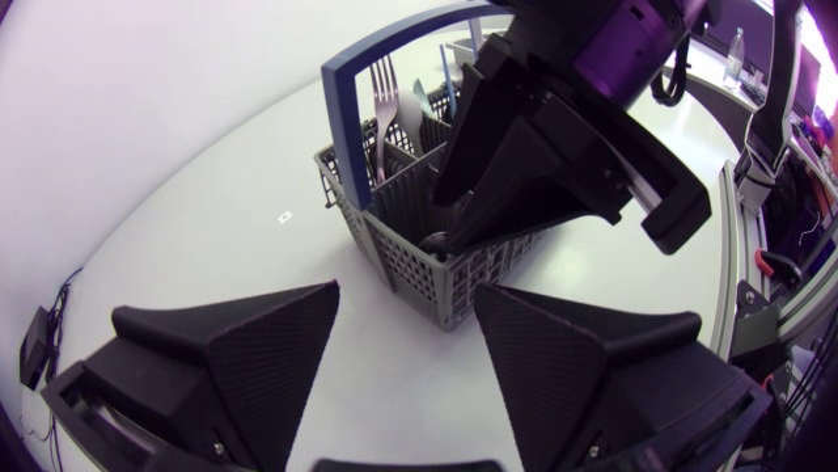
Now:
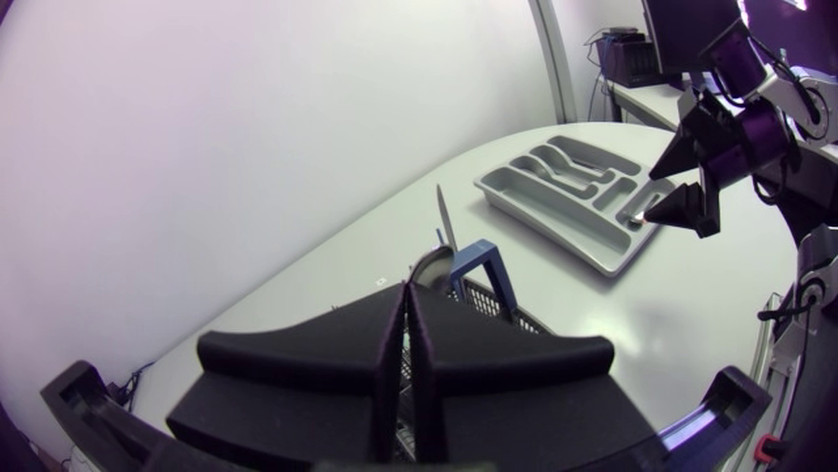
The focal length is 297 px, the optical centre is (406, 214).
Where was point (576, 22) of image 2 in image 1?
out of view
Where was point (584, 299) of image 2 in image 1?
hidden
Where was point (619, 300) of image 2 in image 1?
hidden
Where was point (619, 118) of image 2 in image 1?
hidden
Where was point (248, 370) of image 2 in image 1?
on the gripper
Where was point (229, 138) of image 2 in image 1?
out of view
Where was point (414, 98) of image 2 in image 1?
out of view
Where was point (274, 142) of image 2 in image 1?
out of view
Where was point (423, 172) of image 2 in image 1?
hidden
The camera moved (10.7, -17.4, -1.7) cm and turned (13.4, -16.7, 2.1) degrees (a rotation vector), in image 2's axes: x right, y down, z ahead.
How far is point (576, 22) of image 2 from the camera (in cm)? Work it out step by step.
In image 1: out of view, so can't triangulate
Depth by eye: about 108.5 cm
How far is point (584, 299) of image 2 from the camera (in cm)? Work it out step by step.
In image 1: hidden, so can't triangulate
Depth by eye: about 35.2 cm
